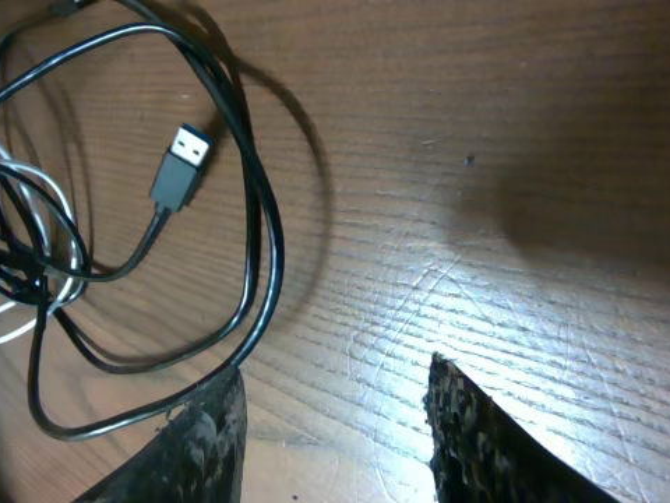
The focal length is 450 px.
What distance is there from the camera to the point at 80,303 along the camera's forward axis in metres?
0.25

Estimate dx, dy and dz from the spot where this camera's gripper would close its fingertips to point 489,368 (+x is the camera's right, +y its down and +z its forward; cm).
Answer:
(4.8, 0.0, 3.9)

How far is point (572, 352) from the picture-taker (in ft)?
0.40

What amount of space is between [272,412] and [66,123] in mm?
178

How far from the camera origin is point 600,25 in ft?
0.35

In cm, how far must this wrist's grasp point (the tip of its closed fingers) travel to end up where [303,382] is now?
8.0

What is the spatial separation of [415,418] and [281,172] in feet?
0.31

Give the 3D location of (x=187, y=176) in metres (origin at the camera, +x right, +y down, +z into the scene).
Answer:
(-0.056, -0.029, 0.171)

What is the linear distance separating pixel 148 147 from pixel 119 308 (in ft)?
0.28

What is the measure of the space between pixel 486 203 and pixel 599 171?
0.03 metres

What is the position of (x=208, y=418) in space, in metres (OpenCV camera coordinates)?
(-0.020, 0.027, 0.073)

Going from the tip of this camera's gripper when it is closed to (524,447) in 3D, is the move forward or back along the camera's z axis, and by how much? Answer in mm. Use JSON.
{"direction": "back", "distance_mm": 34}

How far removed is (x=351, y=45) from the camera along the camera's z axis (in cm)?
13.9

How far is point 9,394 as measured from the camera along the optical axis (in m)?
0.33

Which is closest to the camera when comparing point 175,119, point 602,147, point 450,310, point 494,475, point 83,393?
point 494,475

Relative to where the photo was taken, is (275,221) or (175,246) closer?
(275,221)

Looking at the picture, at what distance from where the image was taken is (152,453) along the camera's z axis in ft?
0.20

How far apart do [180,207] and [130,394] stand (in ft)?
0.39

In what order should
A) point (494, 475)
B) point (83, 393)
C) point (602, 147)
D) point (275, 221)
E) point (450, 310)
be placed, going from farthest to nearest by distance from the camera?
point (83, 393) > point (275, 221) > point (450, 310) > point (602, 147) > point (494, 475)

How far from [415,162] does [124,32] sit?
130 millimetres

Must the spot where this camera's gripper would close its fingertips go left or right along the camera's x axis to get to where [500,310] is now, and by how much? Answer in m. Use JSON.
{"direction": "right", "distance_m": 0.049}

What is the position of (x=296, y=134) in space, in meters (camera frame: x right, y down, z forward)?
(-0.013, -0.040, 0.155)

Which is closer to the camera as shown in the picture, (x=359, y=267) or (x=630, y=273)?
(x=630, y=273)

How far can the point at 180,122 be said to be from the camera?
0.601 feet

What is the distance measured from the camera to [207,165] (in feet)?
0.59

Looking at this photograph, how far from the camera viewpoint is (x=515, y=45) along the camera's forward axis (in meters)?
0.12

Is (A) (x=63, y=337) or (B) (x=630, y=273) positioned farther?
(A) (x=63, y=337)
